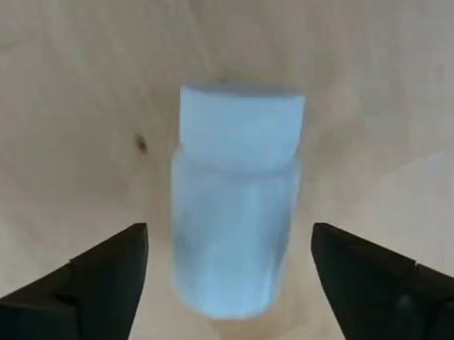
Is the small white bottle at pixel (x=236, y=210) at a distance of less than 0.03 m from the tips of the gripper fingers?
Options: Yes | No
Yes
